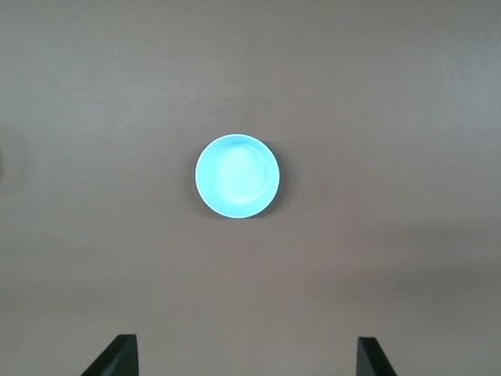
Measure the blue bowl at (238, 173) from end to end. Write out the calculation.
Physical size ≈ 12.1 cm
Edge pixels: (237, 134), (237, 217)
Apparent size = 217 - 134 = 83 px
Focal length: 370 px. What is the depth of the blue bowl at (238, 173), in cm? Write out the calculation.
Distance = focal length × physical size / apparent size = 370 × 12.1 / 83 = 53.9 cm
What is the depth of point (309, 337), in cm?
60.9
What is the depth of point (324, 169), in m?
0.569
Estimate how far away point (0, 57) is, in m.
0.546
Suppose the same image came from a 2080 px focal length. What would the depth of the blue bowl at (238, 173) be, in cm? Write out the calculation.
Distance = focal length × physical size / apparent size = 2080 × 12.1 / 83 = 303.2 cm
